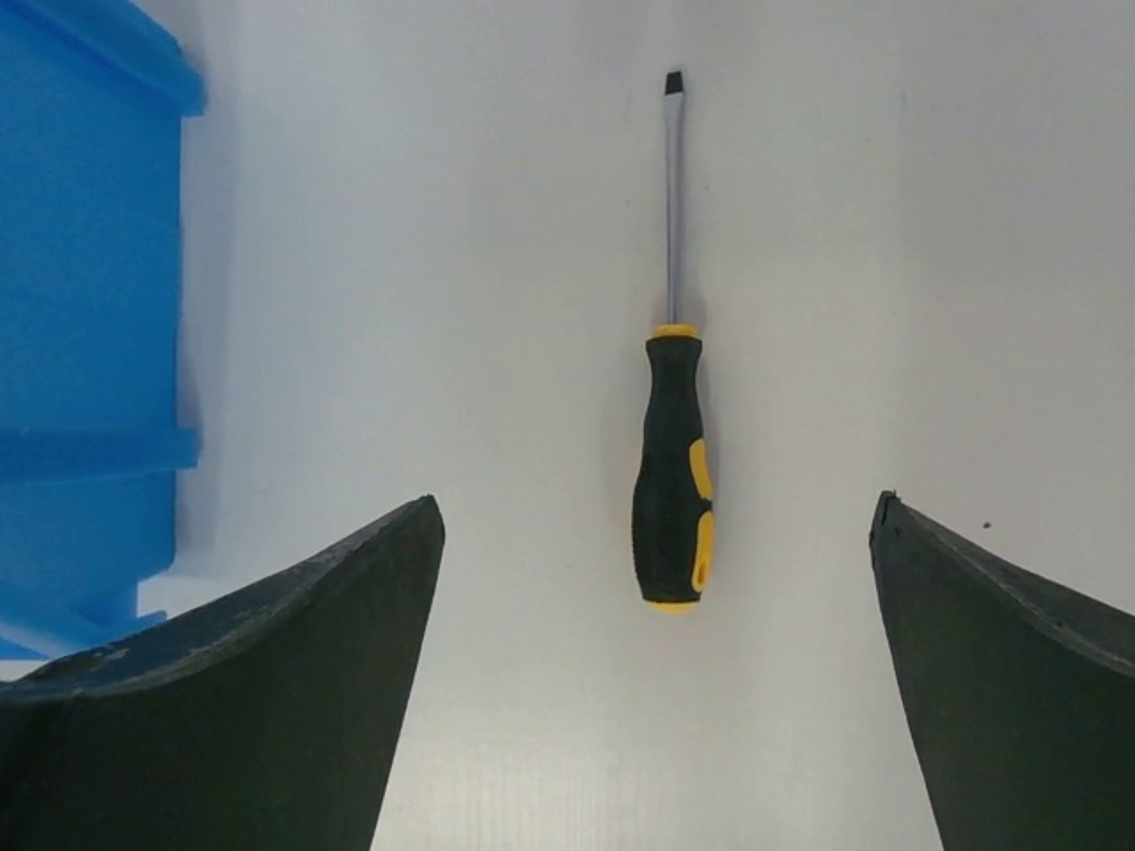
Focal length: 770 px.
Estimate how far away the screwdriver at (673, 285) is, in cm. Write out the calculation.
True size ≈ 20.1 cm
Endpoints: (673, 71), (673, 610)
Size in pixels = 610 - 71 = 539 px
Depth = focal length · true size / size in pixels = 770 · 20.1 / 539 = 28.7 cm
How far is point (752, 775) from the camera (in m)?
0.29
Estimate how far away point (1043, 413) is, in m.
0.29
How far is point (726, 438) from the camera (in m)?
0.29
